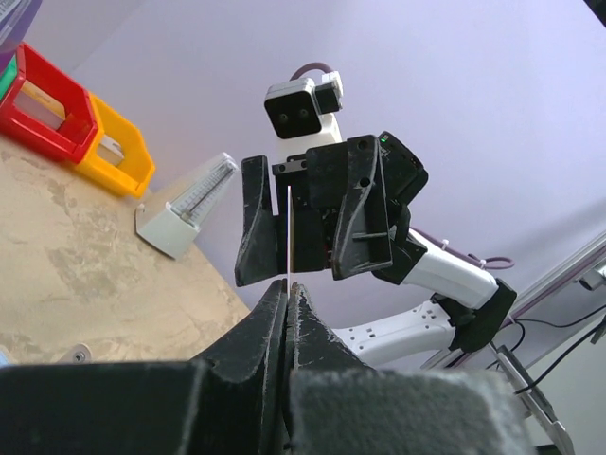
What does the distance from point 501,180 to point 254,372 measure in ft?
2.659

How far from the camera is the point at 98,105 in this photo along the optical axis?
0.682 metres

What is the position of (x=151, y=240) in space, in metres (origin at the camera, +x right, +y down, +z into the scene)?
(-0.273, 0.017, 0.634)

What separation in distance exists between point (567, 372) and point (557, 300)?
1363mm

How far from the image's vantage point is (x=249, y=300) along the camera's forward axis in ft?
2.714

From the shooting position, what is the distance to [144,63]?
2.635ft

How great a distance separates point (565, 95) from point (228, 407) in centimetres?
89.8

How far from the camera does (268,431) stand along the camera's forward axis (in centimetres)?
6.1

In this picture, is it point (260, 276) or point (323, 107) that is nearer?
point (260, 276)

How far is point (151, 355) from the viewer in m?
0.458

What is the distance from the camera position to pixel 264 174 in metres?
0.293

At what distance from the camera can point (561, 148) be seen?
73.2 centimetres

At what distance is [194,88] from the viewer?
0.797m

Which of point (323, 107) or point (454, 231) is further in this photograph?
point (454, 231)

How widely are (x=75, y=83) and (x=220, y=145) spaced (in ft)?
0.917

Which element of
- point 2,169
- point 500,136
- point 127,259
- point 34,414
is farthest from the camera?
point 500,136

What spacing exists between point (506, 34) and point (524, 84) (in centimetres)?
10.5

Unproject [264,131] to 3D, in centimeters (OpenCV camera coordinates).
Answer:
(-9.5, -21.3, 79.1)

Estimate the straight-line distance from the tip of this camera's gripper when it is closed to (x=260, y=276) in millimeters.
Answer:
116

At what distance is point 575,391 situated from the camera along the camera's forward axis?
1792 mm

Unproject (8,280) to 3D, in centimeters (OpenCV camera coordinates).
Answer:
(-29.7, 4.9, 36.1)

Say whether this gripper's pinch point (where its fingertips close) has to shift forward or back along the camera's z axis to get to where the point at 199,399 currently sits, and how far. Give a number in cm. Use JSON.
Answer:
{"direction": "back", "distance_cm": 11.3}

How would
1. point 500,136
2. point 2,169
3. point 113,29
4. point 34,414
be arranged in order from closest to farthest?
1. point 34,414
2. point 2,169
3. point 500,136
4. point 113,29

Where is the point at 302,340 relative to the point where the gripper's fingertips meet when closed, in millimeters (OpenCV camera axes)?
(7, 2, -61)

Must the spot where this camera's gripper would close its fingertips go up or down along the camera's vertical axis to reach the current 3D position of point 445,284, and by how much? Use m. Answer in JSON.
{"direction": "down", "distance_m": 0.046}

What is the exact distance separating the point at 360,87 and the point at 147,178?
460mm

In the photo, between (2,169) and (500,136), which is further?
(500,136)
